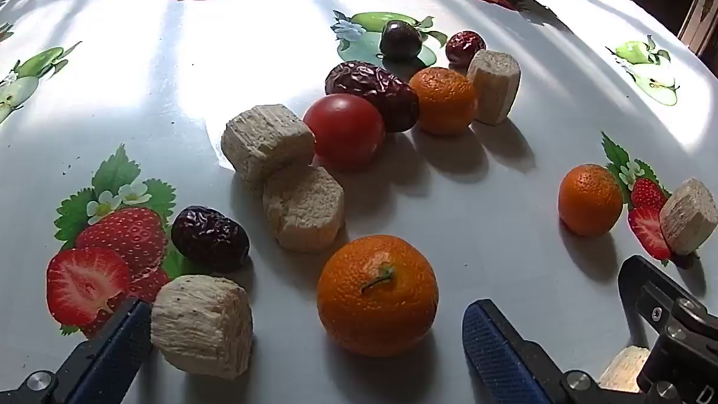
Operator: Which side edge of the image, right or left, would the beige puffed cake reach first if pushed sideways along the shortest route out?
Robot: left
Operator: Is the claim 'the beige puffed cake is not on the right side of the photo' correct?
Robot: yes
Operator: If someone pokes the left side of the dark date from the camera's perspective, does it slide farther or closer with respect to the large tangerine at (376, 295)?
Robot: closer
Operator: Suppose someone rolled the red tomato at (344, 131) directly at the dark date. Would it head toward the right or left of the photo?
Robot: left
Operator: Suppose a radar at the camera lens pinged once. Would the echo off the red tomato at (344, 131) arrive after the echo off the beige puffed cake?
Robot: yes
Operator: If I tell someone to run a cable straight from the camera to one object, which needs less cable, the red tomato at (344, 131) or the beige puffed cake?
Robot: the beige puffed cake
